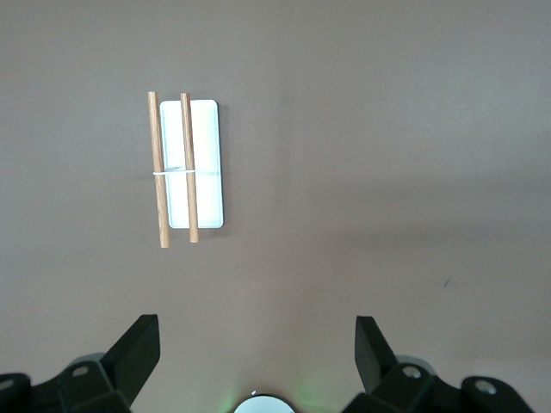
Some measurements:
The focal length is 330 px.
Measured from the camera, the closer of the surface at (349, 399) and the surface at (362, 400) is the surface at (362, 400).
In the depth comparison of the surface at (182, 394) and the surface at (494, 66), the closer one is the surface at (494, 66).
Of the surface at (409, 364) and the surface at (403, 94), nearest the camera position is the surface at (409, 364).
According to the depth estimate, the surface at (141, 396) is 74 centimeters from the camera.
